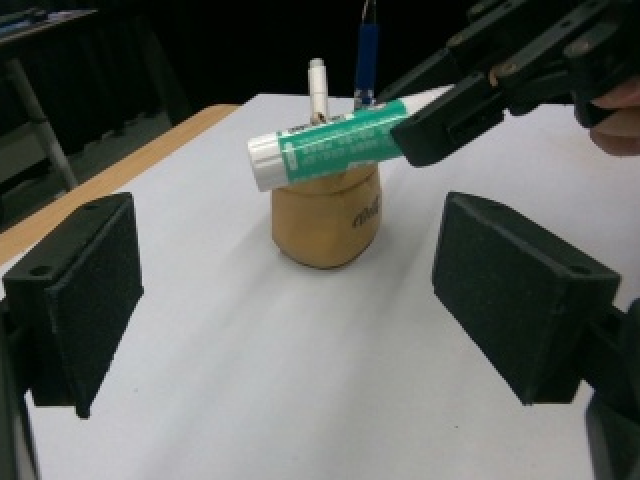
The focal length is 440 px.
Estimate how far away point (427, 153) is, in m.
0.182
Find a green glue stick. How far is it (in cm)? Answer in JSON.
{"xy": [307, 153], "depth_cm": 18.8}
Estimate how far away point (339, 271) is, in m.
0.302
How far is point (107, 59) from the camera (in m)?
2.431
